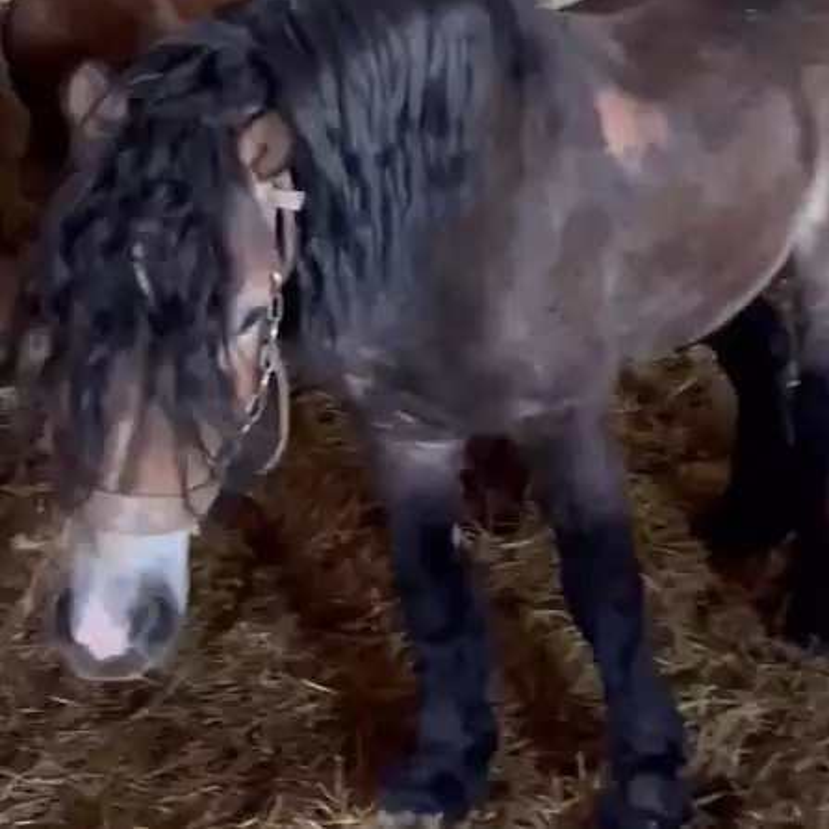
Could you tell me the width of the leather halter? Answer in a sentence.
To fit around the leather halter, the fingers should spread 0.8 ft.

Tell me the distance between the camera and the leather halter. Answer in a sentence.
The estimated depth of the leather halter from the camera is 9.5 ft.

